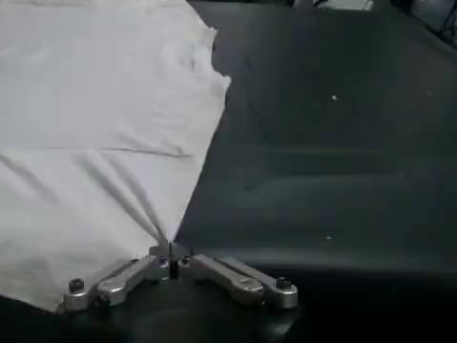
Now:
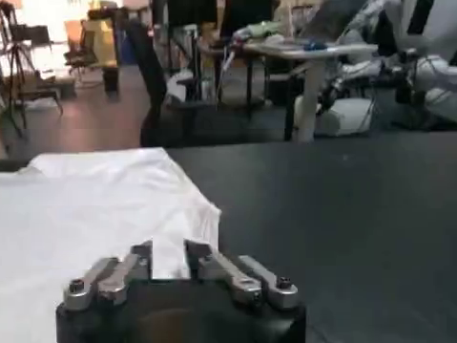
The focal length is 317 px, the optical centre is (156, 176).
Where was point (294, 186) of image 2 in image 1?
[271, 31]
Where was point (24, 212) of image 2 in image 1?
[89, 24]
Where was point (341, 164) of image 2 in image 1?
[307, 23]
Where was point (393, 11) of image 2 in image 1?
out of view
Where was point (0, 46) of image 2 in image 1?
out of view
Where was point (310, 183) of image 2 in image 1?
[282, 31]
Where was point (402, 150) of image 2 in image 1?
[351, 20]
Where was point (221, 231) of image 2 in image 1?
[221, 47]
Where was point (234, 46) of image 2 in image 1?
out of view
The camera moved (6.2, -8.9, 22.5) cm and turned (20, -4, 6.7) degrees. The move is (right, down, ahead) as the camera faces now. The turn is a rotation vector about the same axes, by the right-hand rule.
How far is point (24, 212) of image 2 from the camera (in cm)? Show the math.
Match in image 1: (89, 24)
Lens distortion: small
Corrected for the turn = (89, 24) rotated by (-20, 4, -6.7) degrees = (108, 152)
Disparity in x = 108 - 24 = 84 px
Pixels from centre = 108 - 156 = -48 px
Depth = (focal length * move right - pixels from centre * move ahead) / disparity = (317 * 6.2 - (-48) * 22.5) / 84 = (1965.4 - (-1080)) / 84 = 3045.4 / 84 = 36.3 cm
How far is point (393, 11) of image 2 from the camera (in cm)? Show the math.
Match in image 1: out of view, so can't triangulate
Estimated depth: about 147.9 cm
